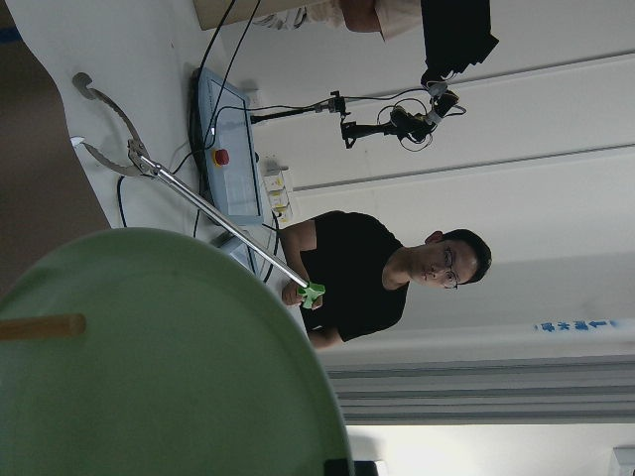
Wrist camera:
As seen in the photo, which lies farther from the camera: the plate at (150,377) or the spot at pixel (307,182)?
Answer:
The spot at pixel (307,182)
depth from camera for the peg at (40,325)
Answer:
Roughly 19.5 centimeters
How far away does the spot at pixel (372,82) sit from the point where this was shot?
Answer:
Roughly 215.6 centimeters
